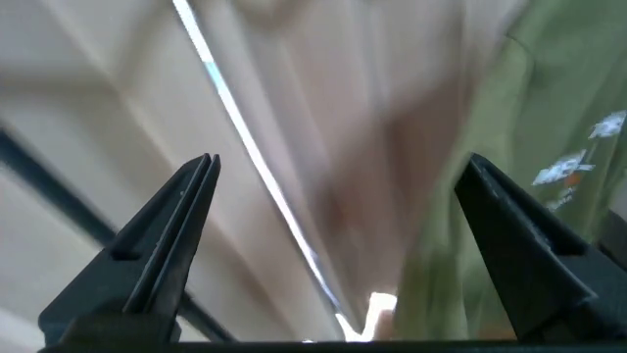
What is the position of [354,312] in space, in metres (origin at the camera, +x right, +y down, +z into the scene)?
(0.113, 0.366, 0.847)

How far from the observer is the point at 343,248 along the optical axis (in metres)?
0.693

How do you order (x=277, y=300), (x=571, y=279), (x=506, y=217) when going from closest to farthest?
(x=571, y=279) → (x=506, y=217) → (x=277, y=300)

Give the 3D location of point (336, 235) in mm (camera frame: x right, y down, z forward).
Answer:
(50, 123, 651)

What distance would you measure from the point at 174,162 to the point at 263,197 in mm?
146

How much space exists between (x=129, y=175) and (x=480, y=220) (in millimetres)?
443

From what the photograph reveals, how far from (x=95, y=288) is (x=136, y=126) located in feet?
1.317

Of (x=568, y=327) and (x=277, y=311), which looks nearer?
(x=568, y=327)

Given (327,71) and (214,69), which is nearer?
(214,69)

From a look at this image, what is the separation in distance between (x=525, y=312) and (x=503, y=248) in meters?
0.023

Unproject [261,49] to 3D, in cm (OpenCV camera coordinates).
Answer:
(-6.4, -15.9, 40.0)

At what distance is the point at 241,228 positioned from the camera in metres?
0.592

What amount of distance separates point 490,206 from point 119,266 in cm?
13.5

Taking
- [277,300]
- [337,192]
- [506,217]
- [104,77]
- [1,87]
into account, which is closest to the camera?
[506,217]

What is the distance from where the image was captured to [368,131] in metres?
0.554

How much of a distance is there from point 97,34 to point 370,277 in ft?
2.624

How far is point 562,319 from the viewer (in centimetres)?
9.2

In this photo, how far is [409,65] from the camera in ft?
1.698

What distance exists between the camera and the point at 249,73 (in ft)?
1.222

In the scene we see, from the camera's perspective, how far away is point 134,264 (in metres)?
0.093

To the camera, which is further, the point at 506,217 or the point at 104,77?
the point at 104,77

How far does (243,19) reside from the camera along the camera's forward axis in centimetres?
36.2

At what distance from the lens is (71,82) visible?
1.170ft
